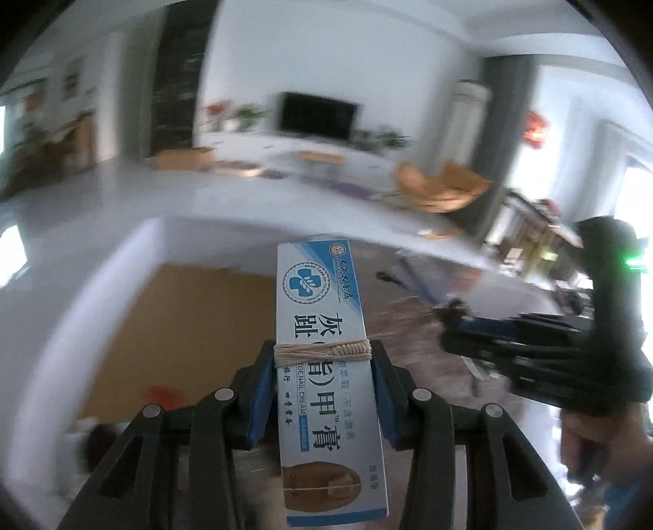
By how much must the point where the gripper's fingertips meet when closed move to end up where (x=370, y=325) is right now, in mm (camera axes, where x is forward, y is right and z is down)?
(283, 87, 37)

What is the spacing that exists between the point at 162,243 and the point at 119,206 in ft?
7.00

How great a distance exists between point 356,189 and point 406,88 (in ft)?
4.88

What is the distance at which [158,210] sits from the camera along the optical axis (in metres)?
1.74

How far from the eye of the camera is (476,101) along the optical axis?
190.8 cm

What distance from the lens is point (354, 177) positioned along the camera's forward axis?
8.947 ft

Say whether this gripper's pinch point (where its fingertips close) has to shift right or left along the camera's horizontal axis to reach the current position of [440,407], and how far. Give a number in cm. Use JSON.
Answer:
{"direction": "right", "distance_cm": 4.1}

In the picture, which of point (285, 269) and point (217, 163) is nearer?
point (285, 269)

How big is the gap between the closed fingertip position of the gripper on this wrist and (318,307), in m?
0.03

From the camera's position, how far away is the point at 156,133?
236.9 centimetres

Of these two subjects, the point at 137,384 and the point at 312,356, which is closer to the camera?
the point at 312,356

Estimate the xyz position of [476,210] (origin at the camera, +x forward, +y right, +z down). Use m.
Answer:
(2.413, 1.808, -0.838)

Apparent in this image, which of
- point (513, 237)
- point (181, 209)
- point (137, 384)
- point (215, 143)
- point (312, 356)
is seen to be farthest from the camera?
point (215, 143)

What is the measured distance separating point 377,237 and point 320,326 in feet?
6.32

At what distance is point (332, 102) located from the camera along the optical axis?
2.35m

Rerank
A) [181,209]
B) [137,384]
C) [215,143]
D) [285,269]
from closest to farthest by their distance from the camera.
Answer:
[285,269]
[137,384]
[181,209]
[215,143]

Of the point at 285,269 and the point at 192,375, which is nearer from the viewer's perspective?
the point at 285,269

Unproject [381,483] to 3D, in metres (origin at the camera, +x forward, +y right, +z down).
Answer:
(0.074, 0.025, 0.079)

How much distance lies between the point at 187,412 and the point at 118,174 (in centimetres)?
358.4

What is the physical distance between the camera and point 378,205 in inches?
96.70

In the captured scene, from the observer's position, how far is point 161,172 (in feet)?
7.70

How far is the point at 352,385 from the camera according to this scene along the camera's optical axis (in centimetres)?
9.8

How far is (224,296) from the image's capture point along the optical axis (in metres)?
0.39

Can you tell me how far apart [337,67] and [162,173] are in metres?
2.38

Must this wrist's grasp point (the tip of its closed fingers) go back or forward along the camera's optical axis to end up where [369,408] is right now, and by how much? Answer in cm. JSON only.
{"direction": "back", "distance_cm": 3.9}

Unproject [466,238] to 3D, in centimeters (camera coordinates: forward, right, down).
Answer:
(241.5, 162.4, -49.6)

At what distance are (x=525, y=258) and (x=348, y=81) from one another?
105.79 inches
